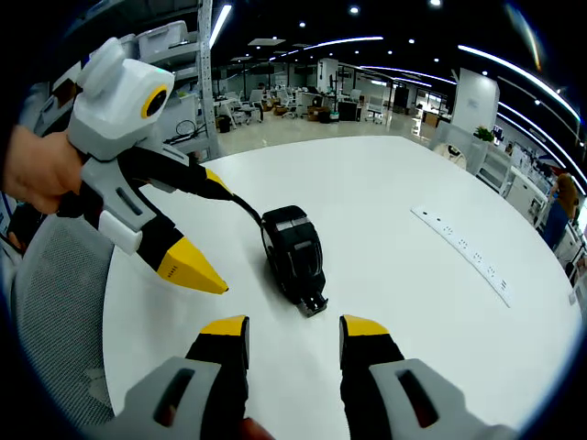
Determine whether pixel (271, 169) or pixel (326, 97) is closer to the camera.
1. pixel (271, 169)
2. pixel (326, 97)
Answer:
1.
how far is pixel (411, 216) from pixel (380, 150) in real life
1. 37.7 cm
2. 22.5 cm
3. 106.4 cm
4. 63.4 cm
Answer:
1.
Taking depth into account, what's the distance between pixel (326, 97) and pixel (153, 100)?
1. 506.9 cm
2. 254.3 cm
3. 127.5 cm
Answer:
1.
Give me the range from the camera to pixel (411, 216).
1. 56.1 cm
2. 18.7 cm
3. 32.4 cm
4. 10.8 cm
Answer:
3.
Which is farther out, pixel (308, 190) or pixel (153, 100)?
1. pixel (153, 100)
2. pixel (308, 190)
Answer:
2.
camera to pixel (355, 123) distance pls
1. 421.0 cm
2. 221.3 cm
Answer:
1.
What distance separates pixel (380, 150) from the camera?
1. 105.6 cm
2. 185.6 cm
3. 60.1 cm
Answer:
3.
